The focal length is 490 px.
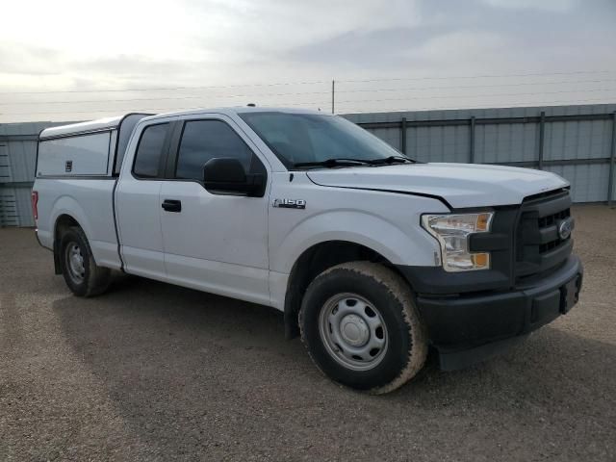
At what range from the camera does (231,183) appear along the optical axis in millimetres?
3490

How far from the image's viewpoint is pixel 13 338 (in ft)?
14.7

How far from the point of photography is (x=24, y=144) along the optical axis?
12227 millimetres

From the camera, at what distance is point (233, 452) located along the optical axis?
263 centimetres

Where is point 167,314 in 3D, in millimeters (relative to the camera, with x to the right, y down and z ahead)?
(-1446, 860, 5102)

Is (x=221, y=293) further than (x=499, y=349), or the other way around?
(x=221, y=293)

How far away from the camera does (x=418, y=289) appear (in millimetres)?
2828

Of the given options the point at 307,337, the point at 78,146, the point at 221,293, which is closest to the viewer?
the point at 307,337

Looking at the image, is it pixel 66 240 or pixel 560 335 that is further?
pixel 66 240

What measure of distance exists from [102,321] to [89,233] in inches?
40.1

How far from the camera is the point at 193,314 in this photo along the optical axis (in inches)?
199

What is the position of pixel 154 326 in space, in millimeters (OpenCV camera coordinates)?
(-1465, 914, 4715)

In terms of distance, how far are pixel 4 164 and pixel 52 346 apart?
9962 millimetres

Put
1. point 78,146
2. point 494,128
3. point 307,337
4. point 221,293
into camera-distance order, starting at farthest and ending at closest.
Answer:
point 494,128 → point 78,146 → point 221,293 → point 307,337

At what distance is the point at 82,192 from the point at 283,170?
9.49ft

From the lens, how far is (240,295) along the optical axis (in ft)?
12.7

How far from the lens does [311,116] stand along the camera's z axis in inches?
171

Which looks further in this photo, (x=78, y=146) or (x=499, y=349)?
(x=78, y=146)

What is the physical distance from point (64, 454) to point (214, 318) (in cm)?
231

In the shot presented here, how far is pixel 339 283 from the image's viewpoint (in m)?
3.13

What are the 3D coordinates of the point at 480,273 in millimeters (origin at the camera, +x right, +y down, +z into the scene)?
(967, 240, 2764)

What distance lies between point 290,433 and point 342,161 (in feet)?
6.42

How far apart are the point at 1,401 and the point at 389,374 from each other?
2.55 metres
